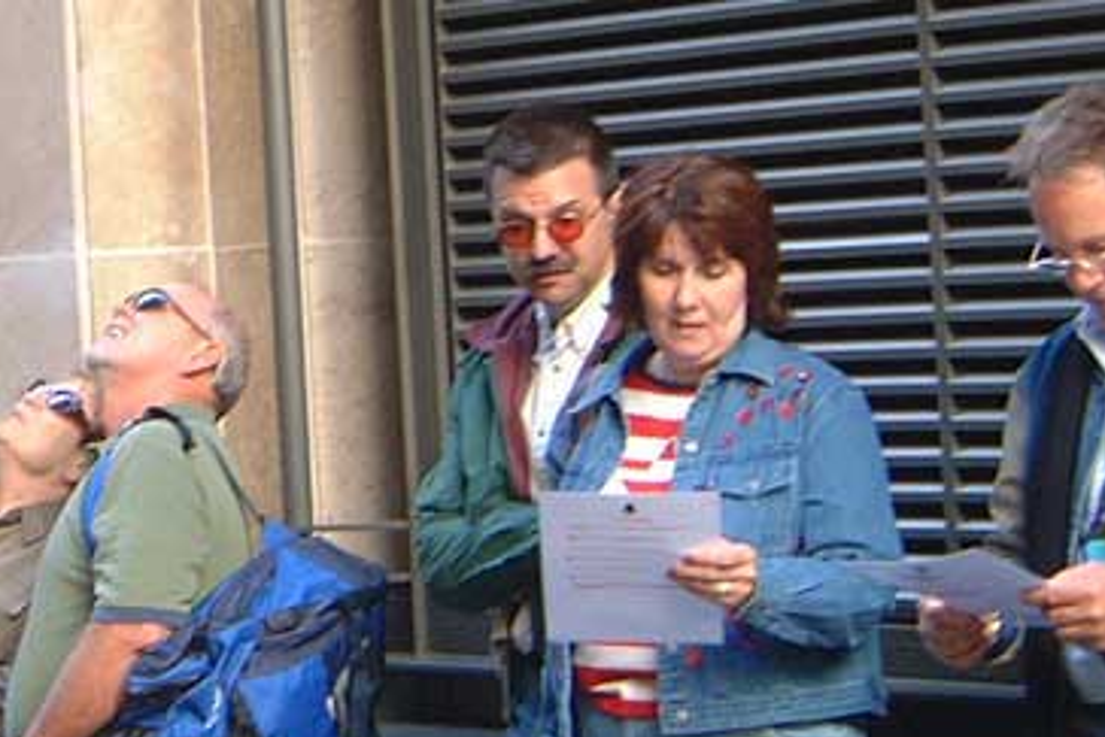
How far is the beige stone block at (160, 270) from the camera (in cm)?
761.7
